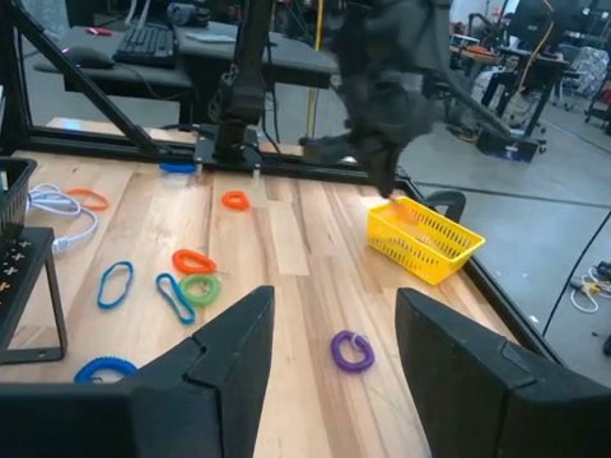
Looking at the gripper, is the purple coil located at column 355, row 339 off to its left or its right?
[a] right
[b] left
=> [a]
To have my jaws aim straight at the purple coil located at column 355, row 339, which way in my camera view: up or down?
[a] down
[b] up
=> [a]
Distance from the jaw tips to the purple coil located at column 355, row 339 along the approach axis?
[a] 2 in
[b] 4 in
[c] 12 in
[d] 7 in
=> [c]
